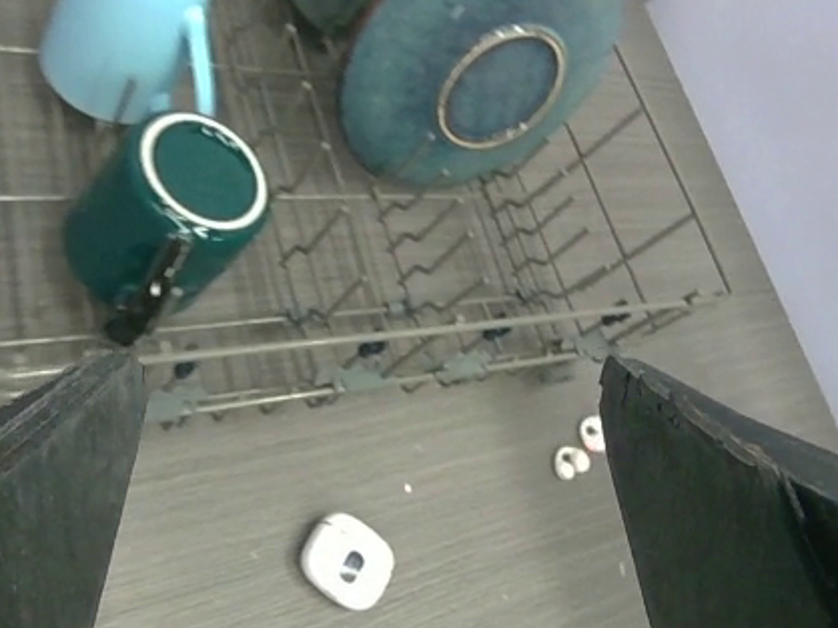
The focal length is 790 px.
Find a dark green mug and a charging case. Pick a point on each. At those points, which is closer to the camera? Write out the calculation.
Dark green mug: at (171, 209), depth ≈ 37.4 cm
Charging case: at (349, 560), depth ≈ 45.3 cm
Comparison: 37.4 < 45.3
Closer to the camera: dark green mug
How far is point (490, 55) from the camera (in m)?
0.488
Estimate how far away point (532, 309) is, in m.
0.641
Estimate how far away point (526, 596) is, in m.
0.526
